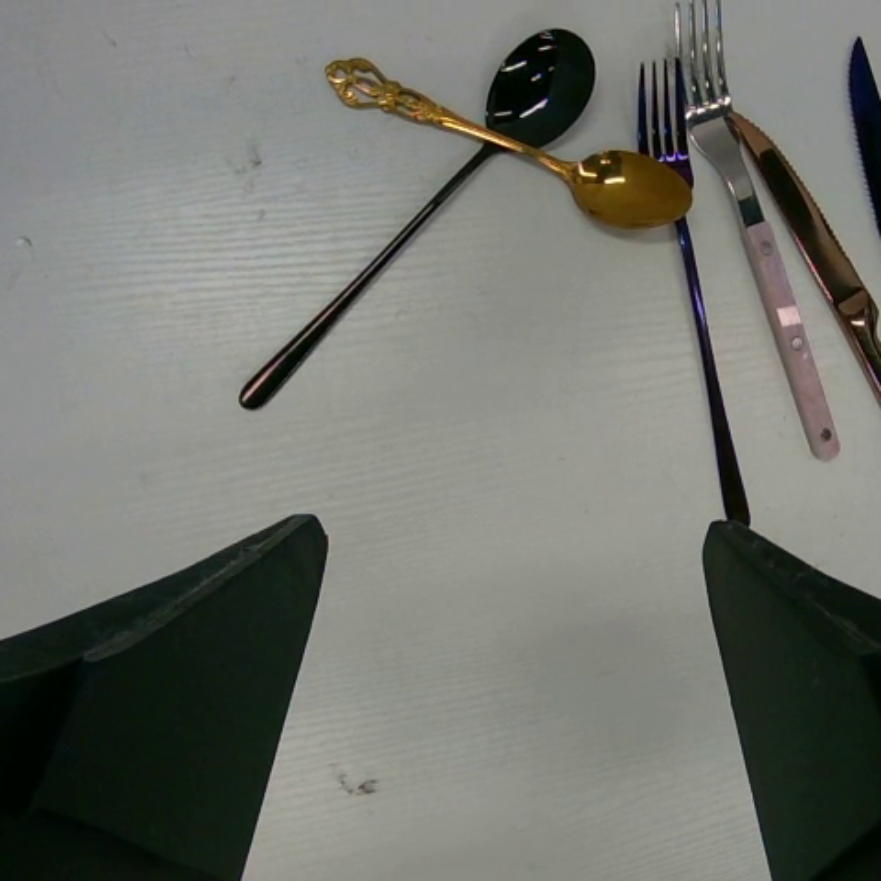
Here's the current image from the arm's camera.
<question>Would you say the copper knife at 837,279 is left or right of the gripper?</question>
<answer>Right.</answer>
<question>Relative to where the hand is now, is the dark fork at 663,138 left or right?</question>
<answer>Right.</answer>
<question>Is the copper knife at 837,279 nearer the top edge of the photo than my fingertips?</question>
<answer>Yes.</answer>
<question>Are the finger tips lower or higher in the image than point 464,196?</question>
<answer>Lower.</answer>
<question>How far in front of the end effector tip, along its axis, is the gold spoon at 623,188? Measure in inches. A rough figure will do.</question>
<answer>8 in.</answer>
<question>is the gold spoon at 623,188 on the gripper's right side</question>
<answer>Yes.</answer>
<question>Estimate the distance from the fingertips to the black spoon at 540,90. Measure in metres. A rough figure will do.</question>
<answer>0.22 m.</answer>
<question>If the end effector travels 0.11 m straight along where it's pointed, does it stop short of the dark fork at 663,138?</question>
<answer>Yes.</answer>
